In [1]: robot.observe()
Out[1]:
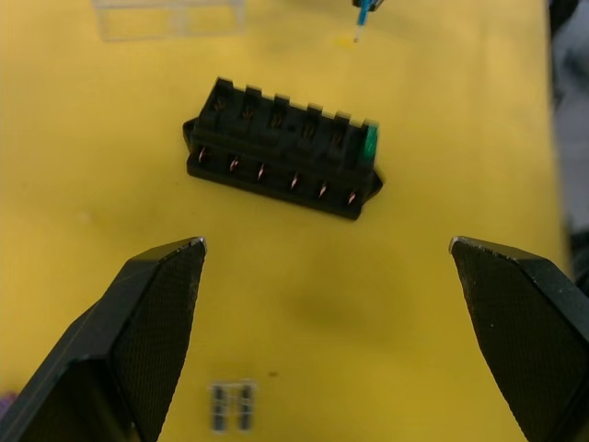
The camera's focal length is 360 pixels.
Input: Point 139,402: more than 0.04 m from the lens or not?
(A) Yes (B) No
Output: A
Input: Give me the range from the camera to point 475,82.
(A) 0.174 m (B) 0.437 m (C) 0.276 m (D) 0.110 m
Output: C
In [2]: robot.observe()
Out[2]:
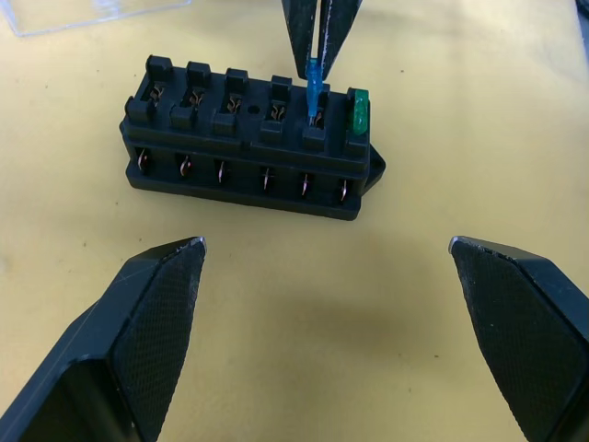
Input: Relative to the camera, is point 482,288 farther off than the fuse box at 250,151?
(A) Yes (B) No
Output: B
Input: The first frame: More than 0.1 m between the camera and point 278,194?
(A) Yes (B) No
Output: A
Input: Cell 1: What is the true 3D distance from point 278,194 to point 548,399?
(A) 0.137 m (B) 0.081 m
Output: A
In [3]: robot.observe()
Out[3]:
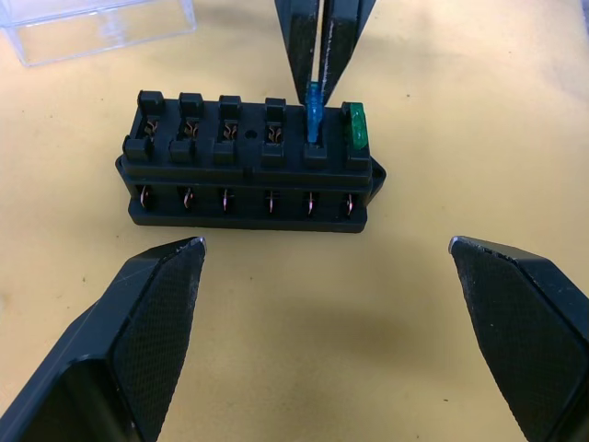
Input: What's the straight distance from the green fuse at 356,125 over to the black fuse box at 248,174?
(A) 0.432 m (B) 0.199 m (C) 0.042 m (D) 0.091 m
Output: C
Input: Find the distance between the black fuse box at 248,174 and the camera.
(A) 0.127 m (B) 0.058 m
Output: A
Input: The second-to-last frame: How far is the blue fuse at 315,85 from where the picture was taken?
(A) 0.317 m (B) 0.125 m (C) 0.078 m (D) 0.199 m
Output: B
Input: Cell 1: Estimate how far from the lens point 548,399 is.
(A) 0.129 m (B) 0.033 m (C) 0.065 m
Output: C
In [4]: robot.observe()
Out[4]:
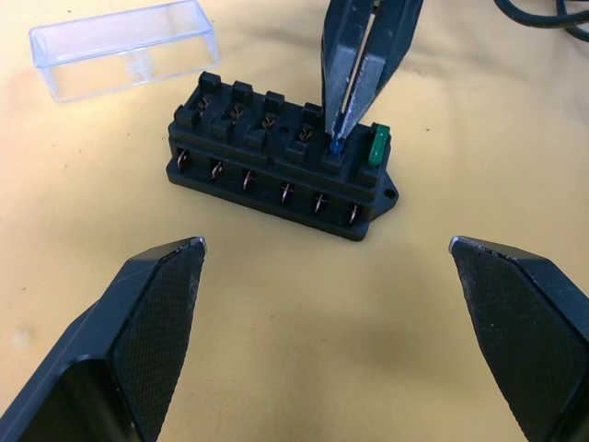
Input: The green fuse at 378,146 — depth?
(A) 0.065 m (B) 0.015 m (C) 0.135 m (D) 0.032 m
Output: C
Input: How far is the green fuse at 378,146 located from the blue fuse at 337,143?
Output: 0.015 m
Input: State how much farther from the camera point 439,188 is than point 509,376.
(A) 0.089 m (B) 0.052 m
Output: A
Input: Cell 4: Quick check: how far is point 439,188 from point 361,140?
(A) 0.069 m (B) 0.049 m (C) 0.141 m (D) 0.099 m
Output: B
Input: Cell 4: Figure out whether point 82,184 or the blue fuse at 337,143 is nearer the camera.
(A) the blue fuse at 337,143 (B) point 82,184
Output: A
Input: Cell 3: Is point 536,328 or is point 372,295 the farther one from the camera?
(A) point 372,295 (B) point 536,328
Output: A
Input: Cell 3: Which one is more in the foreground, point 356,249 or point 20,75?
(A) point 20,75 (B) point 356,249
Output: B
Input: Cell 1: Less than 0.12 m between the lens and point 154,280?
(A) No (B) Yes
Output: B
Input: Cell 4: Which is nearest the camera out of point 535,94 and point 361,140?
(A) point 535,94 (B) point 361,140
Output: B
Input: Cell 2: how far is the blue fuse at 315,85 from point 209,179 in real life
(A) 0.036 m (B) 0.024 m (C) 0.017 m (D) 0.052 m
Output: D
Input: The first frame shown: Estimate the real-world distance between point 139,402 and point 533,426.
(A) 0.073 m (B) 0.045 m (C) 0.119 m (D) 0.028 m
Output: A
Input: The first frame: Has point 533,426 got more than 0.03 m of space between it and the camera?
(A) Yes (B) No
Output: A
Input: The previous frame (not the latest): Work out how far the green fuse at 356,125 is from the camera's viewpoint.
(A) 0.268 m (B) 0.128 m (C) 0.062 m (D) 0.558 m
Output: B
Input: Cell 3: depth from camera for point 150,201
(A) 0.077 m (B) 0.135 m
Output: B
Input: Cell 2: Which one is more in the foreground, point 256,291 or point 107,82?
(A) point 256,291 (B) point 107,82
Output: A
